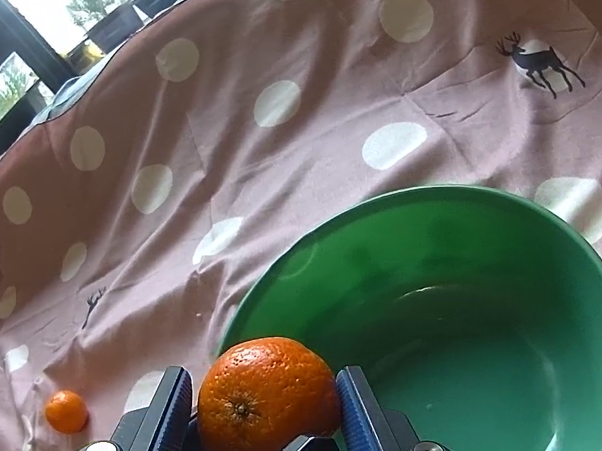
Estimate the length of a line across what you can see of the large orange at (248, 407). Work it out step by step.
True size ~ 4.2 cm
Edges: (199, 432), (330, 368)
Size in pixels = sqrt((330 - 199)**2 + (432 - 368)**2) = 146 px
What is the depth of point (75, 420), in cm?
35.8
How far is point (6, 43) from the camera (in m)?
0.868
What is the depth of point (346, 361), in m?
0.255
